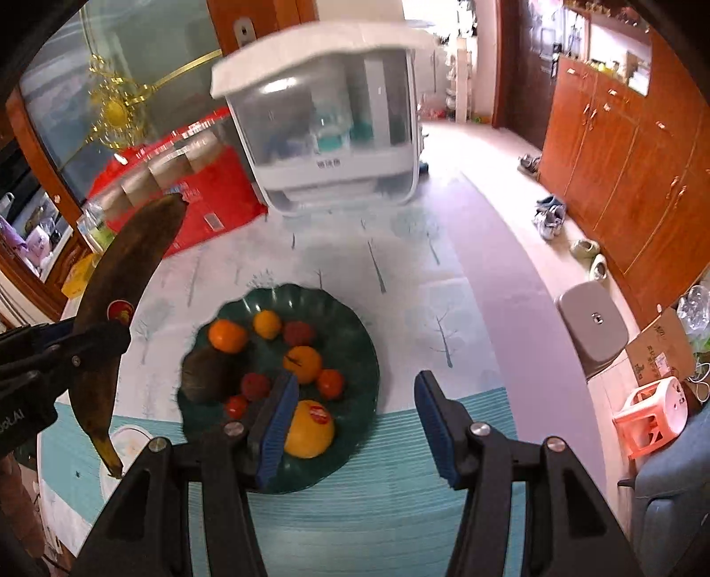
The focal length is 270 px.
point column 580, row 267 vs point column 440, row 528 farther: point column 580, row 267
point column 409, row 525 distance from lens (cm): 18.9
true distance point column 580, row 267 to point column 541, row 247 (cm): 27.6
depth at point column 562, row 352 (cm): 25.2
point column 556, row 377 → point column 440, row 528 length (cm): 20.4
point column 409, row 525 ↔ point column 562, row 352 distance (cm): 25.5
